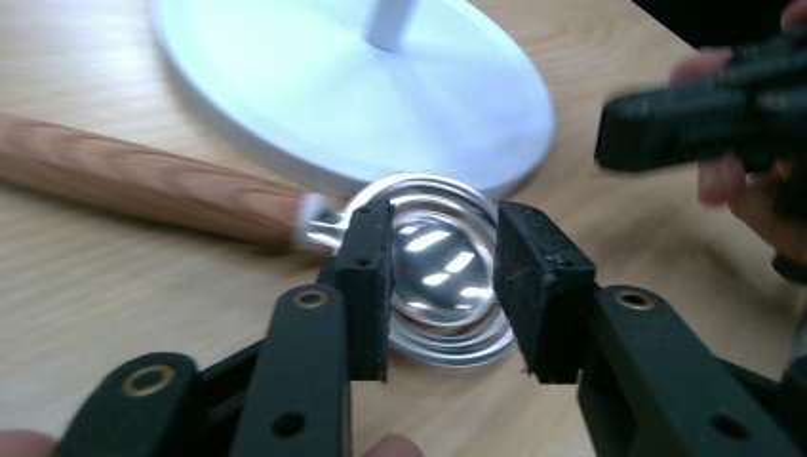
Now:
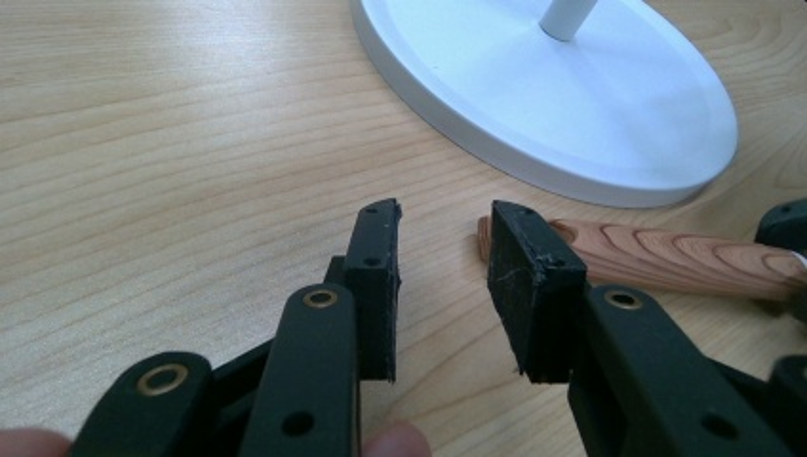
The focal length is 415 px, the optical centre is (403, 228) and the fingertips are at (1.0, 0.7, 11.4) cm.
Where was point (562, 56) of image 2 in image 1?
[385, 66]
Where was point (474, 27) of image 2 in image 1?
[292, 41]
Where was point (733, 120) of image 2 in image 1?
[550, 119]
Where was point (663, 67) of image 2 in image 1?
[489, 71]
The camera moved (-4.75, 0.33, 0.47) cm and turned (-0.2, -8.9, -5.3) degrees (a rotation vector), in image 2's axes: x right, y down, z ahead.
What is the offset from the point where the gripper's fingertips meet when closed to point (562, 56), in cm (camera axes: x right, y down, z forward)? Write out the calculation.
In image 1: (385, 66)
Lens distortion: small
Without the rotation = (385, 66) rotated by (0.2, 8.9, 5.3) degrees = (465, 65)
Shift in x = 465 - 562 = -97 px
Pixels from centre = 465 - 403 = 62 px
Depth = (focal length * move right - pixels from centre * move ahead) / shift = (415 * (-4.75) - 62 * 0.47) / (-97) = (-1971.25 - 29.14) / (-97) = -2000.39 / (-97) = 20.6 cm
Right of the camera = (x - centre x) * depth / focal length = (562 - 403) * 20.6 / 415 = 7.9 cm
Down from the camera = (y - centre y) * depth / focal length = (56 - 228) * 20.6 / 415 = -8.5 cm
From the fingertips = (right, down, depth) - fingertips = (7.9, -8.5, 20.6) - (1.0, 0.7, 11.4) = (6.9, -9.2, 9.2) cm
Between the fingers? no
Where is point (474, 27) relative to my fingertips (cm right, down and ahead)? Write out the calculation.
In image 1: (292, 41)
Lens distortion: small
Without the rotation = (292, 41) rotated by (0.2, 8.9, 5.3) degrees = (376, 38)
Shift in x = 376 - 474 = -98 px
Pixels from centre = 376 - 403 = -27 px
Depth = (focal length * move right - pixels from centre * move ahead) / shift = (415 * (-4.75) - (-27) * 0.47) / (-98) = (-1971.25 - (-12.69)) / (-98) = -1958.56 / (-98) = 20.0 cm
Right of the camera = (x - centre x) * depth / focal length = (474 - 403) * 20.0 / 415 = 3.4 cm
Down from the camera = (y - centre y) * depth / focal length = (27 - 228) * 20.0 / 415 = -9.7 cm
From the fingertips = (right, down, depth) - fingertips = (3.4, -9.7, 20.0) - (1.0, 0.7, 11.4) = (2.4, -10.4, 8.6) cm
Between the fingers? no
